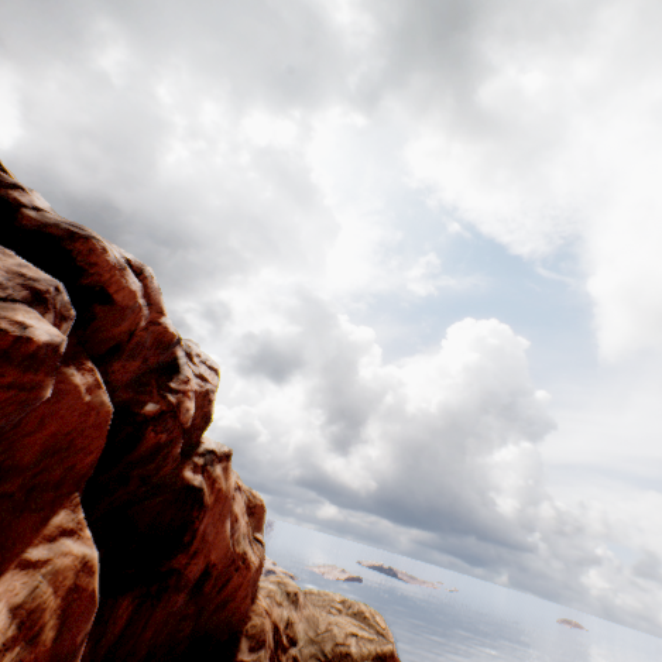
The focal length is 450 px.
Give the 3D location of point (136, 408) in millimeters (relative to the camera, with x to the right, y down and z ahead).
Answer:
(-4916, 1925, 12395)

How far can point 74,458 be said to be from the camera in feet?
31.4

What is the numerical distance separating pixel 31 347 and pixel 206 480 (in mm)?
9674

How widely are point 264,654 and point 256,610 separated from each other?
63.8 inches

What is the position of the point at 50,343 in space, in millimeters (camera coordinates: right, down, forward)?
(-3855, 132, 6737)

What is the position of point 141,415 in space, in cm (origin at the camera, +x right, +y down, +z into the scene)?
(-477, 211, 1240)

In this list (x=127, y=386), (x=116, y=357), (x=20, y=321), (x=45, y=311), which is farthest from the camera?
(x=127, y=386)

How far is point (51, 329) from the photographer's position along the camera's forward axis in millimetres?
6936

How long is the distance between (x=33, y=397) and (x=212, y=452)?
386 inches

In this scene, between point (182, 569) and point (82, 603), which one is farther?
point (182, 569)

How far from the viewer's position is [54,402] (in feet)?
27.9

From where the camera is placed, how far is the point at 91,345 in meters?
11.0

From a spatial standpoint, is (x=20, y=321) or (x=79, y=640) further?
(x=79, y=640)

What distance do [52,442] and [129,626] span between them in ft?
20.9

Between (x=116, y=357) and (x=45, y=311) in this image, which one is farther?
(x=116, y=357)

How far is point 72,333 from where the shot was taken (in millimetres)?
9368

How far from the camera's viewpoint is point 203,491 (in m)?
14.4

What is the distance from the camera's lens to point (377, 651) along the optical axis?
2003cm

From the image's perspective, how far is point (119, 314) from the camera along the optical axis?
1077 centimetres

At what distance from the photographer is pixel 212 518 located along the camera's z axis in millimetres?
15059

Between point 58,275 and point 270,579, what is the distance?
18.9 metres

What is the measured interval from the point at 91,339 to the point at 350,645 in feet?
56.0

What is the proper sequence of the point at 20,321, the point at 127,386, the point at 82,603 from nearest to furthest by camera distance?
the point at 20,321
the point at 82,603
the point at 127,386
